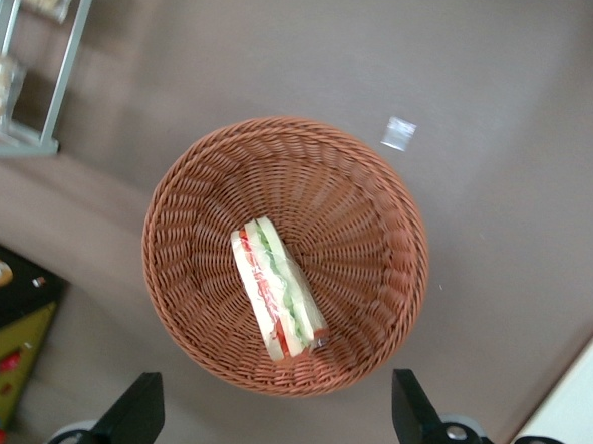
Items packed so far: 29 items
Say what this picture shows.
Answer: A packaged sandwich lies in a round brown wicker basket on a grey surface, seen from above.
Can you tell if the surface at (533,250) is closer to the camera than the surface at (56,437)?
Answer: No.
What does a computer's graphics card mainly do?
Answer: It processes and produces the images that are shown on the screen.
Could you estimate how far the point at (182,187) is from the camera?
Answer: 0.404 meters.
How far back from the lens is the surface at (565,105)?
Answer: 0.390 meters.
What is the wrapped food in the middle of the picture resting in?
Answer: The wrapped sandwich is in a round woven basket.
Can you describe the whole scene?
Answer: A brown wicker basket holding a wrapped sandwich sits on a plain grey surface, with a small pale square lying nearby. Part of a light-coloured rack is at the upper left, and a black and yellow-green object is at the left edge. Two dark gripper fingers reach in from the bottom.
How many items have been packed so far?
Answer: 29 items
